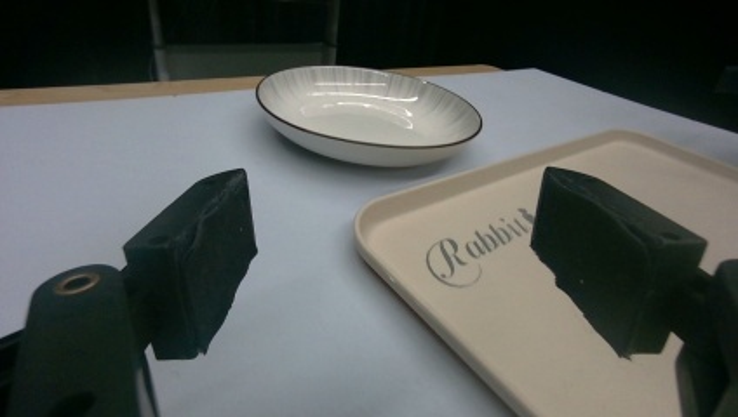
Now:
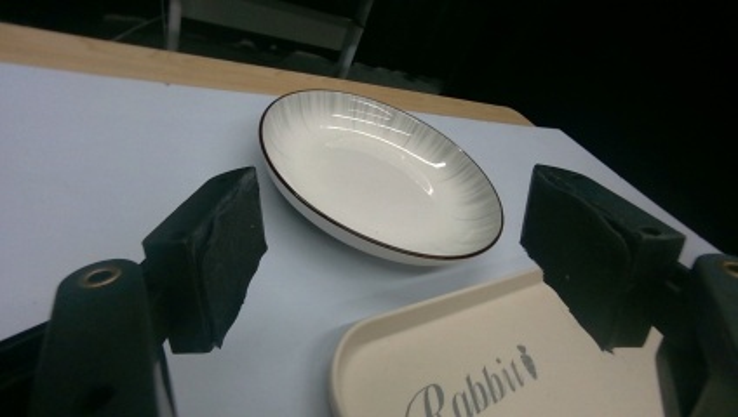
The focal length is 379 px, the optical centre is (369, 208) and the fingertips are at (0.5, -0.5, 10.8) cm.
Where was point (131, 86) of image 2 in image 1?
[146, 101]
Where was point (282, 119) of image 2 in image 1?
[274, 92]
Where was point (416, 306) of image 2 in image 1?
[421, 187]
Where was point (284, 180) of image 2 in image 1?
[284, 120]
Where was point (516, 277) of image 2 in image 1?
[510, 160]
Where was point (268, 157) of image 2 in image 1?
[268, 110]
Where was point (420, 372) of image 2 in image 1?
[433, 232]
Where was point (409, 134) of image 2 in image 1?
[387, 84]
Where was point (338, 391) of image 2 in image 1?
[364, 241]
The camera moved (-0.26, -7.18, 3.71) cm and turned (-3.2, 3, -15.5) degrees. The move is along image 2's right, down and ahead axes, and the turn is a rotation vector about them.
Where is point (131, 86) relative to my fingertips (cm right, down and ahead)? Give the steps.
Match in image 1: (146, 101)
Lens distortion: small
Without the rotation = (146, 101) rotated by (3.2, -3, 15.5) degrees = (155, 12)
Disparity in y = 12 − 86 = -74 px
Pixels from centre = 12 − 208 = -196 px
Depth = (focal length × move down − pixels from centre × move ahead) / disparity = (379 × (-7.18) − (-196) × 3.71) / (-74) = (-2721.22 − (-727.16)) / (-74) = -1994.06 / (-74) = 26.9 cm
Right of the camera ≈ -17.1 cm
Down from the camera ≈ -8.8 cm
From the fingertips = (right, down, depth) − fingertips = (-17.1, -8.8, 26.9) − (0.5, -0.5, 10.8) = (-17.6, -8.3, 16.1) cm
If I closed now, would that point be between the fingertips? no
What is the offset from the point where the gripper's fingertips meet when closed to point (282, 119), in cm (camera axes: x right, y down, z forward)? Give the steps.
Match in image 1: (274, 92)
Lens distortion: small
Without the rotation = (274, 92) rotated by (3.2, -3, 15.5) degrees = (289, 42)
Disparity in y = 42 − 119 = -77 px
Pixels from centre = 42 − 208 = -166 px
Depth = (focal length × move down − pixels from centre × move ahead) / disparity = (379 × (-7.18) − (-166) × 3.71) / (-77) = (-2721.22 − (-615.86)) / (-77) = -2105.36 / (-77) = 27.3 cm
Right of the camera = (x − centre x) × depth / focal length = (282 − 369) × 27.3 / 379 = -6.3 cm
Down from the camera = (y − centre y) × depth / focal length = (119 − 208) × 27.3 / 379 = -6.4 cm
From the fingertips = (right, down, depth) − fingertips = (-6.3, -6.4, 27.3) − (0.5, -0.5, 10.8) = (-6.8, -5.9, 16.5) cm
If I closed now, would that point be between the fingertips? no
